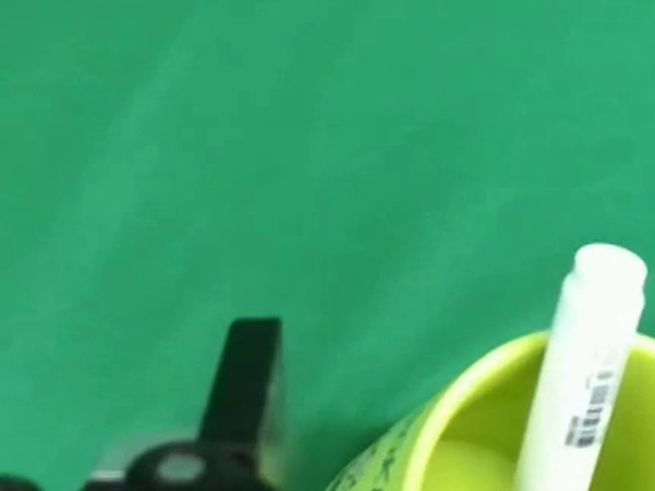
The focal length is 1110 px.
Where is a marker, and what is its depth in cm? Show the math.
Location: (601, 297)
Endpoints: (528, 419), (602, 440)
Size in the image = sqrt((602 - 528)^2 + (440 - 419)^2) = 77 px
True size: about 1.5 cm
Distance = focal length * true size / size in the image = 1110 * 1.5 / 77 = 21.6 cm
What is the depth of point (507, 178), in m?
0.352
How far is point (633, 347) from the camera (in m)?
0.228
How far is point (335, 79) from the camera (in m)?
0.349
